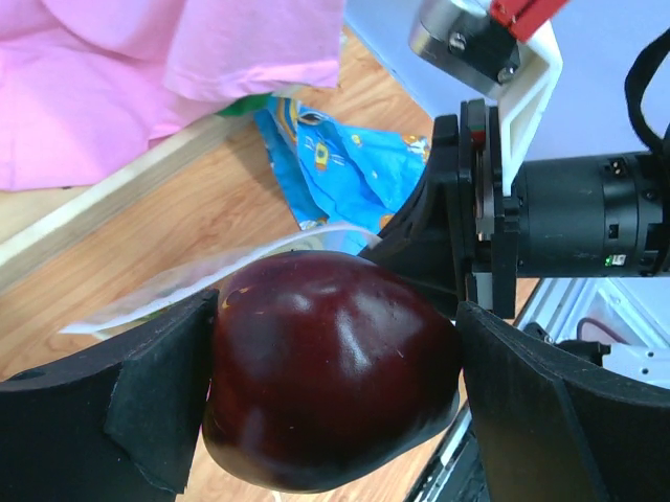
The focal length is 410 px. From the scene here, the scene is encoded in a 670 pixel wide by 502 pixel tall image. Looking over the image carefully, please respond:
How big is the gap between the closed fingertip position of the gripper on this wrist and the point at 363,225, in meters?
0.392

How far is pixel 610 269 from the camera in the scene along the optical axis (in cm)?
17.4

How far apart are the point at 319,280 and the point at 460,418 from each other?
1.535ft

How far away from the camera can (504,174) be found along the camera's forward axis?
0.515 feet

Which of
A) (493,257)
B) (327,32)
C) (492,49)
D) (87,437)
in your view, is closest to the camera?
(87,437)

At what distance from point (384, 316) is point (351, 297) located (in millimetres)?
11

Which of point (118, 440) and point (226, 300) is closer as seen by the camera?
point (118, 440)

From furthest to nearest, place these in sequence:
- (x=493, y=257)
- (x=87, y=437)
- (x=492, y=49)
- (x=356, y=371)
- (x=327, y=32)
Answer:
(x=327, y=32), (x=493, y=257), (x=492, y=49), (x=356, y=371), (x=87, y=437)

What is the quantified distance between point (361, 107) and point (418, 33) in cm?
50.0

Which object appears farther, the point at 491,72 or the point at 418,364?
the point at 491,72

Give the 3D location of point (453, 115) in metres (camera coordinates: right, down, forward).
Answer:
(0.052, -0.064, 0.188)

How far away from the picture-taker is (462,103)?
19.1 cm

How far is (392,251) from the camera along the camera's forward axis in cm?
21.5

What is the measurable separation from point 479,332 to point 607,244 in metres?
0.087

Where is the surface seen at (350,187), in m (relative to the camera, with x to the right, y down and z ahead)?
(0.011, -0.087, 0.530)

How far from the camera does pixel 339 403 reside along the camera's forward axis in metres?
0.106

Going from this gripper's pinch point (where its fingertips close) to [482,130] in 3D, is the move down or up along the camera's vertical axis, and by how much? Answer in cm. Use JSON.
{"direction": "up", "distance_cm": 7.0}

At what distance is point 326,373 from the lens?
0.106 metres

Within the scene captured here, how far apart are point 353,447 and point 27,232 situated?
14.62 inches

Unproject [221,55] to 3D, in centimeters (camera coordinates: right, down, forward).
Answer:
(-8.0, -13.2, 27.0)

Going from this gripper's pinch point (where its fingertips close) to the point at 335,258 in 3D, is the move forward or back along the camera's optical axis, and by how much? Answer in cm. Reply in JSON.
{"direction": "back", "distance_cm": 2.3}

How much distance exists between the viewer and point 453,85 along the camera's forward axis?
67.6 cm

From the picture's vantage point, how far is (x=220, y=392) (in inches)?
4.36

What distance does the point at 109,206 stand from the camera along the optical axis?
405 mm

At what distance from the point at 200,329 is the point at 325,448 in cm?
5.0

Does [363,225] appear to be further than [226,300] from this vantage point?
Yes

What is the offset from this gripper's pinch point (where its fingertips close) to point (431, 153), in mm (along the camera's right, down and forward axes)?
(39, -62, 25)
